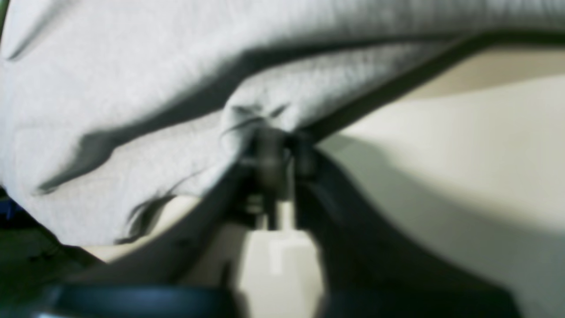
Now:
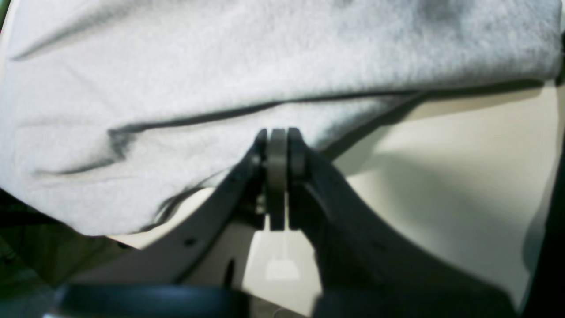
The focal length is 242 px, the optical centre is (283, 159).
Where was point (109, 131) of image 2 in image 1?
[86, 134]
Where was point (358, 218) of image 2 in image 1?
on the gripper
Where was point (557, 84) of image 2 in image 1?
out of view
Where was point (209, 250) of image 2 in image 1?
on the gripper
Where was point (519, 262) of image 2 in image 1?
out of view
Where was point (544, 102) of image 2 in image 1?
out of view
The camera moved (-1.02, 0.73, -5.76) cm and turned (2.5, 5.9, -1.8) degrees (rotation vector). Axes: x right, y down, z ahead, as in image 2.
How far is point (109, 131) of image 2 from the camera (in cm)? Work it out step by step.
In image 1: (86, 134)
Lens distortion: small
Corrected for the turn = (86, 134) rotated by (-2.5, -5.9, 1.8) degrees = (42, 136)
Parallax in x = 42 − 109 = -67 px
Pixels from centre = 42 − 283 = -241 px
Depth = (focal length × move right − pixels from centre × move ahead) ÷ parallax = (242 × (-1.02) − (-241) × (-5.76)) ÷ (-67) = (-246.84 − 1388.16) ÷ (-67) = -1635 ÷ (-67) = 24.4 cm
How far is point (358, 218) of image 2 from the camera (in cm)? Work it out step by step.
In image 1: it moves with the camera, so can't triangulate
Depth ≈ 6.6 cm
